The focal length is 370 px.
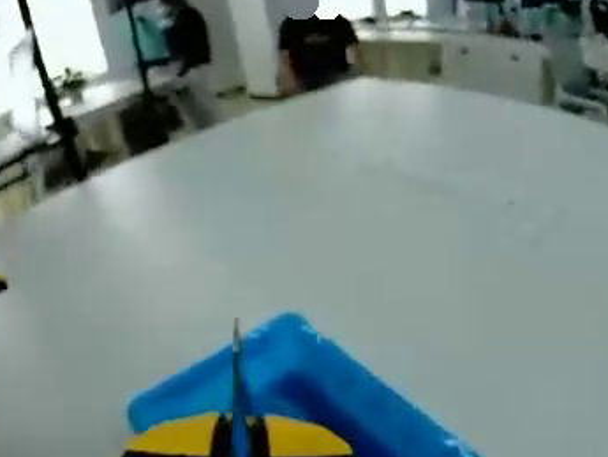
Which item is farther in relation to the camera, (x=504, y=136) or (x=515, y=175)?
(x=504, y=136)

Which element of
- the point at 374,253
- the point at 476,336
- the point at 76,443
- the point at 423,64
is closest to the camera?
the point at 76,443

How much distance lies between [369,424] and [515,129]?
25.73 inches

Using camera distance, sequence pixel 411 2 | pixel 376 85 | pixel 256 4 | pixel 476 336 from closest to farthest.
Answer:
pixel 476 336, pixel 376 85, pixel 256 4, pixel 411 2

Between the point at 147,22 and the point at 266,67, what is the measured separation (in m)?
2.26

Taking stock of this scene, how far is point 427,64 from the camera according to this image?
9.403ft

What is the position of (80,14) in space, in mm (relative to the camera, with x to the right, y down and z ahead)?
(-2273, -2335, 2978)

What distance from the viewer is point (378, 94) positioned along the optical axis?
3.060 ft

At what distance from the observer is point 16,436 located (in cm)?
19.6

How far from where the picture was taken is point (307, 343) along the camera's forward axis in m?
0.23

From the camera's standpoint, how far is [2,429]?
0.20m

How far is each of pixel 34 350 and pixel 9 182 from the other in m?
4.10

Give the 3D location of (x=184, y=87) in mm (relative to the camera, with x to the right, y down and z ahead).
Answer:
(-700, -862, 2062)

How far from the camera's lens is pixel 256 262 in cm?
37.5

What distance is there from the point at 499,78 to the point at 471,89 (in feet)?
0.80

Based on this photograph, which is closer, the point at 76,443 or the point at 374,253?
the point at 76,443

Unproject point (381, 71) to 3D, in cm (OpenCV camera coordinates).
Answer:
(74.3, -140.0, 312.6)

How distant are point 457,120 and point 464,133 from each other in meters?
0.08

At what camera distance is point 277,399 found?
23.2 centimetres

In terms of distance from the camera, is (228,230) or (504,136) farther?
(504,136)

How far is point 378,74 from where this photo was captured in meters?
3.16

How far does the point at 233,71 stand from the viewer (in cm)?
420.1

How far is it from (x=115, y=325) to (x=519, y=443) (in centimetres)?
34.6
